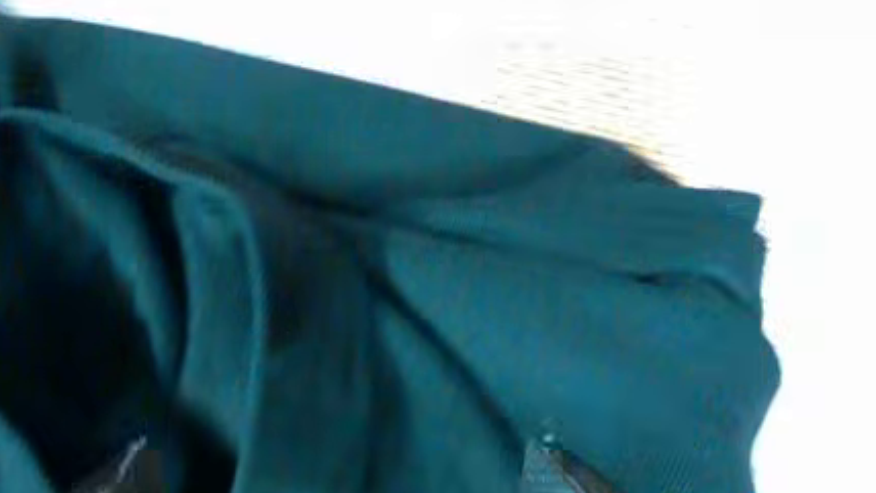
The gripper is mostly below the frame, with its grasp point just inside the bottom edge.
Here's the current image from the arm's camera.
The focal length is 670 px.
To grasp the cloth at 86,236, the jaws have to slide left.
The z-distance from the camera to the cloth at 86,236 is 14.5 cm.
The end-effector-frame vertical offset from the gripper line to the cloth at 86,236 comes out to 0.9 cm up.
